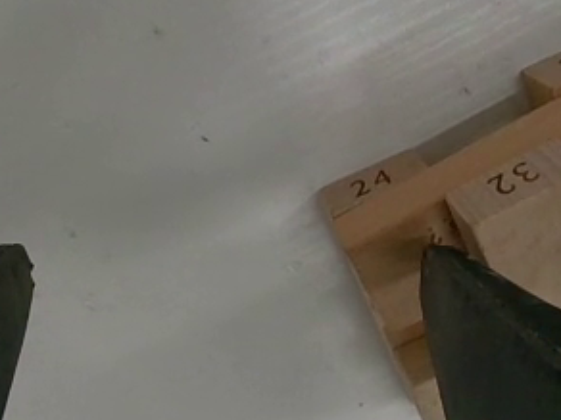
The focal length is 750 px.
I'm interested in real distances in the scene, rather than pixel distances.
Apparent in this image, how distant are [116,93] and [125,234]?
1.34 inches

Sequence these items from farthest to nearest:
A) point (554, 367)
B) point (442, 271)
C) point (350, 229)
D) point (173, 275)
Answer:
point (173, 275), point (350, 229), point (442, 271), point (554, 367)

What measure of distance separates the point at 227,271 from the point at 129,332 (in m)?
0.029

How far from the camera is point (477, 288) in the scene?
0.117 m

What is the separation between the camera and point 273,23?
0.157 meters

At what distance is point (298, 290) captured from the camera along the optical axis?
18.7 cm

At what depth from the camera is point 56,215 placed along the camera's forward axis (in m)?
0.168

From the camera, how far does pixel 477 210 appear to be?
0.141 metres

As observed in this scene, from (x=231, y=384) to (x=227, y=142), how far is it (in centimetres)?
6.7

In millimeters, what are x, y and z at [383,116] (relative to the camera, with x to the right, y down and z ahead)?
(23, -21, 170)

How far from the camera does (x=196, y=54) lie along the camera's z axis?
157 mm

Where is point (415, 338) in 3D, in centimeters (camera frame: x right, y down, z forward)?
(3.2, 3.0, 18.1)

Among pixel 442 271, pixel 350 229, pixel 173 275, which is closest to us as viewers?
pixel 442 271

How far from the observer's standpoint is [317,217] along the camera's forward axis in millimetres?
179

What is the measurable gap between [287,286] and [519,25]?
0.081 metres

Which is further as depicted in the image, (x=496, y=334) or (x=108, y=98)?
(x=108, y=98)

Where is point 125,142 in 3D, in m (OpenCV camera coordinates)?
(-0.034, -0.015, 0.163)

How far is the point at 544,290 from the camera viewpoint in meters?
0.145

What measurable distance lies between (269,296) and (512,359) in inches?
3.68

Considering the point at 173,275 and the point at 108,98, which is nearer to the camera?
the point at 108,98

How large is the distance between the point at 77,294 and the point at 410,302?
0.078m

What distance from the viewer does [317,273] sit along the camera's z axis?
0.186 metres
